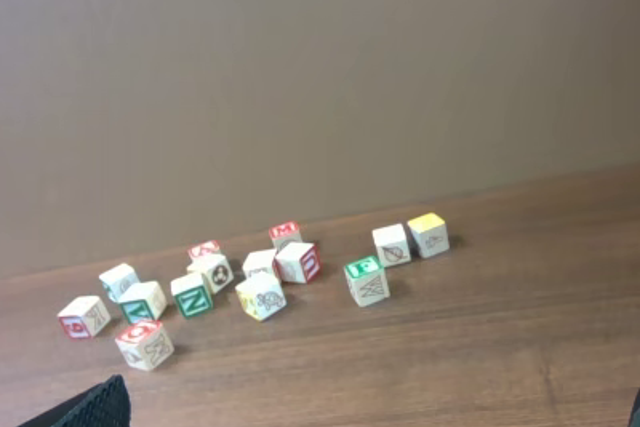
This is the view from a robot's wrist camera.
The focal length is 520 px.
- The bee-marked cube at (144, 341) width?
a: 30 cm
b: 15 cm
c: 7 cm
d: 4 cm
- d: 4 cm
- Can you tell me whether the red-faced cube at (296, 258) or the bee-marked cube at (144, 341) is closer to the camera?
a: the red-faced cube
b: the bee-marked cube
- b: the bee-marked cube
